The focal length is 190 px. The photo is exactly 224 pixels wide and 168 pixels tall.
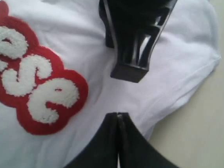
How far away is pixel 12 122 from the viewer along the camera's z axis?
189 millimetres

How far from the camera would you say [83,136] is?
0.201 m

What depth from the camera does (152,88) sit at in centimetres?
21.8

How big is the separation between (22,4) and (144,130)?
0.633 feet

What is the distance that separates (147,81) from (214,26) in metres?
0.119

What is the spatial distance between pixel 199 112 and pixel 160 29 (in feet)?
0.453

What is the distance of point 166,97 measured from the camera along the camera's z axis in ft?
0.709

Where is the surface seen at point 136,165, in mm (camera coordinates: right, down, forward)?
(8, 27, 66)

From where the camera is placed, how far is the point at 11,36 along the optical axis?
0.654 feet

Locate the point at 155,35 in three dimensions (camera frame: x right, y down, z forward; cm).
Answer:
(3.0, -3.3, 13.1)

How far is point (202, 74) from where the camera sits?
0.230 m

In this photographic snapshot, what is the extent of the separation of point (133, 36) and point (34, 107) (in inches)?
5.05

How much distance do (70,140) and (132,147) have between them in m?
0.134

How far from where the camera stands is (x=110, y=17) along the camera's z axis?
0.127 metres

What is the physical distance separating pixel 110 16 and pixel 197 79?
5.88 inches

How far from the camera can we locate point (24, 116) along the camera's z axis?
0.635ft

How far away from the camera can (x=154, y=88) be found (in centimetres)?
21.8

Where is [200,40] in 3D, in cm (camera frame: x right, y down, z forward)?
(11.0, -5.4, 23.9)
